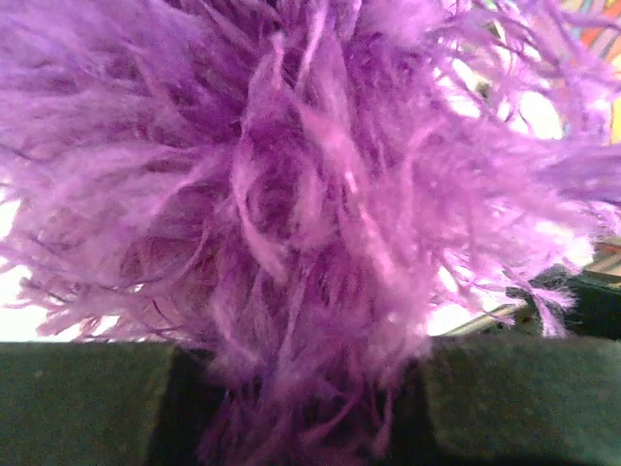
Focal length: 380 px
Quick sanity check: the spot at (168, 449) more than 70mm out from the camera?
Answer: No.
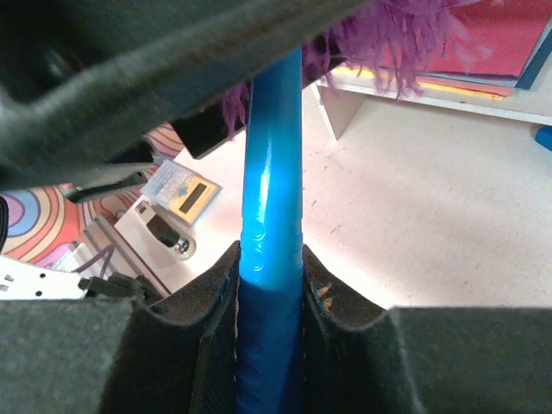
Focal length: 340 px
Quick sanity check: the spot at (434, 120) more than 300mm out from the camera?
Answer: Yes.
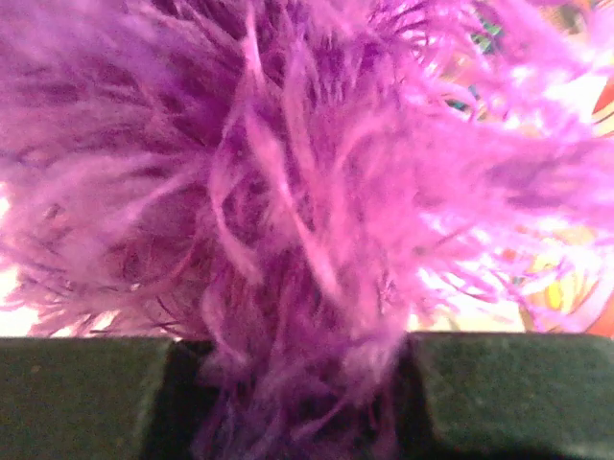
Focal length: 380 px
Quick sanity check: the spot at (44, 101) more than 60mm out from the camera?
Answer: Yes.
